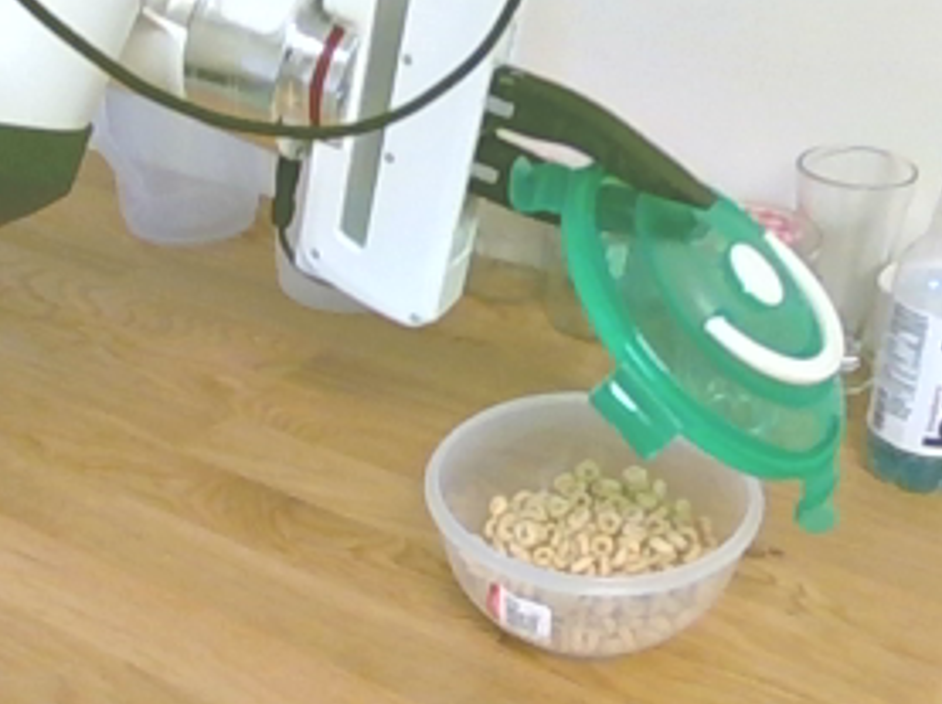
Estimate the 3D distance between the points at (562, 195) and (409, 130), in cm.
7.1
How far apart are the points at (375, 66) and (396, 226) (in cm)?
7.1
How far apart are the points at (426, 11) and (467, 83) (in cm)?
3.3
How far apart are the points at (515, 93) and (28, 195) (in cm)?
19.6
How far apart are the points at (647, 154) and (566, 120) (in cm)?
3.6
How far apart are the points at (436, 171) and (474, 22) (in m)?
0.068
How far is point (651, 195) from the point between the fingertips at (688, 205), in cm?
1.8
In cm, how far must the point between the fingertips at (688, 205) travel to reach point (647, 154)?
2.7
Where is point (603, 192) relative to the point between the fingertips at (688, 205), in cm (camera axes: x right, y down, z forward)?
-3.5, -0.6, 0.2
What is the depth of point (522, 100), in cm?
54.5
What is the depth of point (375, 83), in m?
0.565
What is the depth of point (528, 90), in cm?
55.3
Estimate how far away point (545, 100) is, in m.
0.551
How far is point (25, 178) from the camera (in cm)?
50.6
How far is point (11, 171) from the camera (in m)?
0.500
